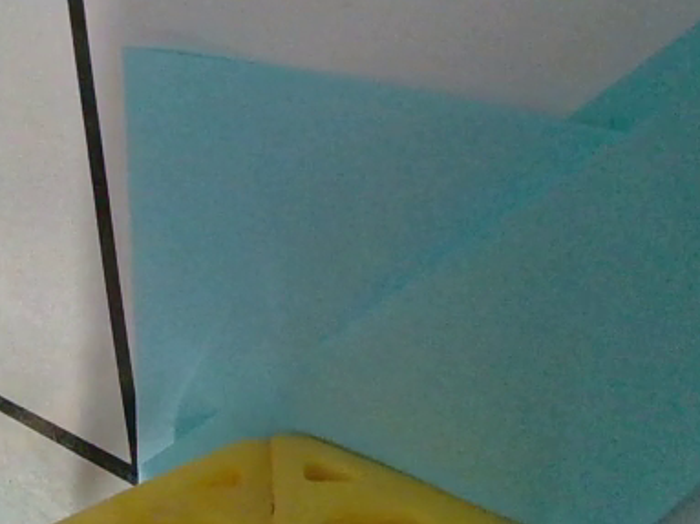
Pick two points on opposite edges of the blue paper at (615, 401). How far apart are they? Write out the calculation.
Real size ≈ 2.7 cm
Opposite edges: (486, 238), (686, 491)
Size in the image = sqrt((686 - 486)^2 + (491 - 238)^2) = 323 px
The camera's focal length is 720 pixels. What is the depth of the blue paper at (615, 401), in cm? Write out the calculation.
Depth = focal length * real size / size in the image = 720 * 2.7 / 323 = 6.0 cm
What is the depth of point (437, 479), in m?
0.077
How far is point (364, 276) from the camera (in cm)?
7.8
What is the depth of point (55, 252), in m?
0.121
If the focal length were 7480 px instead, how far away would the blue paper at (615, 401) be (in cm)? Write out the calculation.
Depth = focal length * real size / size in the image = 7480 * 2.7 / 323 = 62.5 cm
